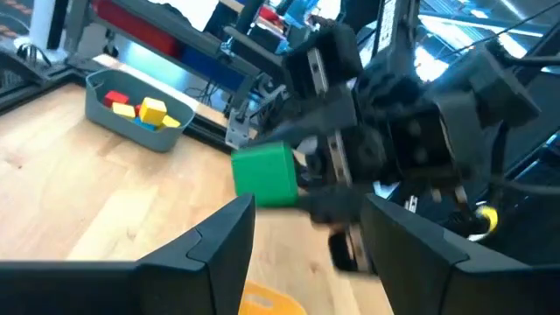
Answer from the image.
Input: Relative to the blue block @ (138, 122), where is the yellow block @ (152, 113) along the camera's left/right, up/down and forward/back axes?
a) 2.3 cm right, 1.5 cm up and 0.1 cm back b) 2.3 cm left, 1.5 cm up and 0.1 cm back
Output: a) 2.3 cm right, 1.5 cm up and 0.1 cm back
Input: Horizontally in the photo, is the path from the green cube @ (263, 164) to the yellow block @ (152, 113) to the right or to the left?
a) right b) left
Output: b) left
Input: Vertical direction only, in the image: which way is the yellow block @ (152, 113) from the green cube @ (263, 164), up or down?
a) up b) down
Output: a) up
Input: To be at the blue block @ (138, 122), must the green cube @ (263, 164) go farther from the camera or closer to it?
a) farther b) closer
Output: a) farther
